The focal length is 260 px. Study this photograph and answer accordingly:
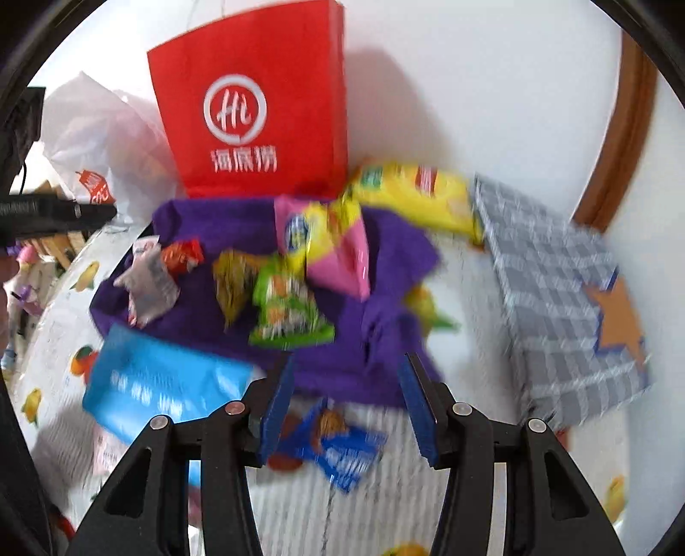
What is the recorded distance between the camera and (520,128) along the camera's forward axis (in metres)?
0.281

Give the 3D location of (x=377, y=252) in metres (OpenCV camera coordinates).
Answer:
(0.030, -0.040, 0.266)

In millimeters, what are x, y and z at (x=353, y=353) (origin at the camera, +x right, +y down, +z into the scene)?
(5, 50, 209)

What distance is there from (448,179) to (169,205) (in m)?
0.403

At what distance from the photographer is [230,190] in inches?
11.96

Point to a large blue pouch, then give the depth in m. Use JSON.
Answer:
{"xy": [158, 385], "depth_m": 0.135}

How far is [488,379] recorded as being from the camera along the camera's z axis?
7.91 inches

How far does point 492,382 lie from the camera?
19.9 centimetres

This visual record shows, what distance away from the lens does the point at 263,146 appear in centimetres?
25.1

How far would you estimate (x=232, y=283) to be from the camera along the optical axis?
0.208 m

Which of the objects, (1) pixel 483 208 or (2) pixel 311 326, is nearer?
(2) pixel 311 326

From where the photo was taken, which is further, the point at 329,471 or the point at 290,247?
the point at 290,247

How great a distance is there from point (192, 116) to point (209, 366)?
282 mm

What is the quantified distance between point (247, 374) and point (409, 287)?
0.523 feet

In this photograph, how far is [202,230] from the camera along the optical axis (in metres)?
0.314

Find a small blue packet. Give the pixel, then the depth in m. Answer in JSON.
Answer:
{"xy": [343, 445], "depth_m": 0.161}

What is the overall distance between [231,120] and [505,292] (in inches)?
13.23

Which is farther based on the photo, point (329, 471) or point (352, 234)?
point (352, 234)

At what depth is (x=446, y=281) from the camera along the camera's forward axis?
0.268m
